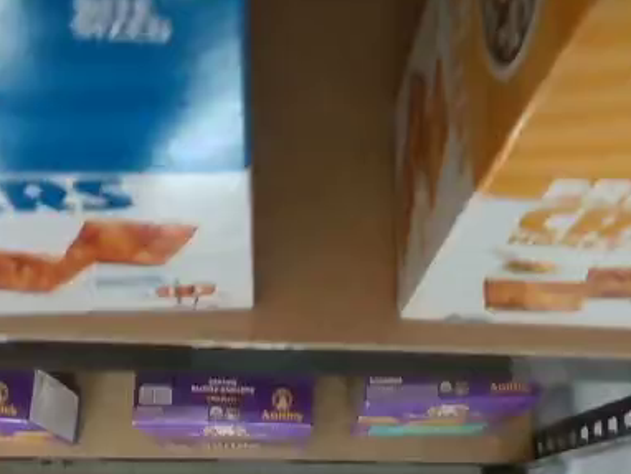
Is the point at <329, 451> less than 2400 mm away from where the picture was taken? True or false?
True
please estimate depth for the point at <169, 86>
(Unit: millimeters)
162 mm
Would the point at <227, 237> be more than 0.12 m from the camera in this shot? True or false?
True
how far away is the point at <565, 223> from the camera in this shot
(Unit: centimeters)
21.4 cm
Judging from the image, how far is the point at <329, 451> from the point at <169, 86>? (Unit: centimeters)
83.9 cm
